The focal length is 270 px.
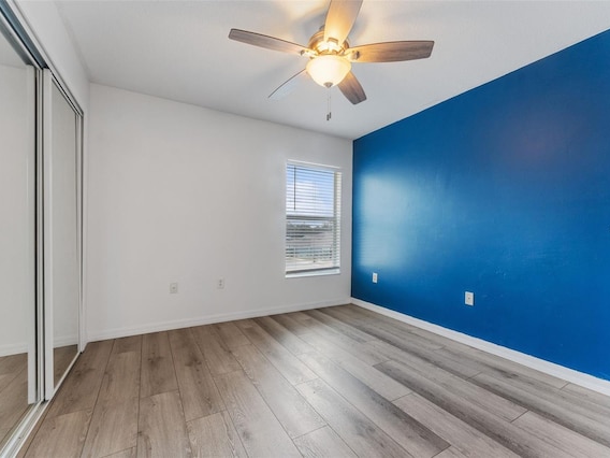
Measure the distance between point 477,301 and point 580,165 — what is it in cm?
134

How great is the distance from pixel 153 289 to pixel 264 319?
4.13ft

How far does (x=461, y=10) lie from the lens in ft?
5.45

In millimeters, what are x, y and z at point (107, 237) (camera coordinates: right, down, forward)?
(-1906, 79, 2626)

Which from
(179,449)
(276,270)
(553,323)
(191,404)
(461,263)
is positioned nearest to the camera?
(179,449)

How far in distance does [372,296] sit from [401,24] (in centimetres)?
300

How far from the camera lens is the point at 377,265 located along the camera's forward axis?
3646 millimetres

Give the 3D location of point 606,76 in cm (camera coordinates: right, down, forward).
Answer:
(208, -105, 187)

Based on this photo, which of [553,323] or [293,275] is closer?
[553,323]

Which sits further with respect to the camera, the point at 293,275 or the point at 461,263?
the point at 293,275

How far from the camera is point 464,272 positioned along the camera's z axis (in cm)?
267

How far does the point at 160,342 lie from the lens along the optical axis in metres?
2.55

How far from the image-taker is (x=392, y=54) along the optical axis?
1.64 m

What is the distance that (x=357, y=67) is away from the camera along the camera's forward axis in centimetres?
226

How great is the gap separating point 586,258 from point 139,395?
3.21 m

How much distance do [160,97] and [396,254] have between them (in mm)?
3186

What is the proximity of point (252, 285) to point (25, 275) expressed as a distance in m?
2.12

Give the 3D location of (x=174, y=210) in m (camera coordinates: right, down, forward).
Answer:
(-1.40, -0.20, 2.91)

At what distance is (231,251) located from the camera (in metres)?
3.23

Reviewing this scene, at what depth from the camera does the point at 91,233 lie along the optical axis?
256 centimetres

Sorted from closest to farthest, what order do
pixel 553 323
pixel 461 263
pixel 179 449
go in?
pixel 179 449 → pixel 553 323 → pixel 461 263

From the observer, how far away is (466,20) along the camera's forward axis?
1.74 meters

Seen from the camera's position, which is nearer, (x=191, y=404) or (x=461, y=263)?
(x=191, y=404)
